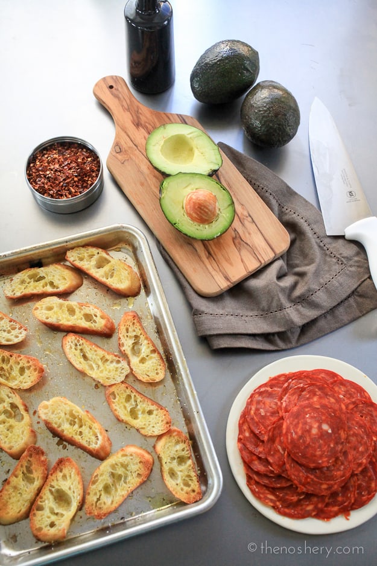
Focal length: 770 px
Question: How long is the avocado half near (182, 150) at its longest point? Answer in a sentence.
Answer: End to end, the avocado half near (182, 150) spans about 9.0 cm.

Question: For a two-finger grasp, how wide is the avocado half near (182, 150)? Answer in a sentence.
Answer: The physical width of the avocado half near (182, 150) comes out to 5.9 cm.

Question: What size is the toasted baguette slice near (57, 502) along its longest edge? Answer in a sentence.
Answer: Measured end to end, the toasted baguette slice near (57, 502) is approximately 8.8 cm.

Question: Which is closer to the camera if you compare the whole dark green avocado near (224, 72) and the sliced cured sausage near (315, 434)? Answer in a sentence.
Answer: Looking at the whole dark green avocado near (224, 72) and the sliced cured sausage near (315, 434), what sits nearer the lens is the sliced cured sausage.

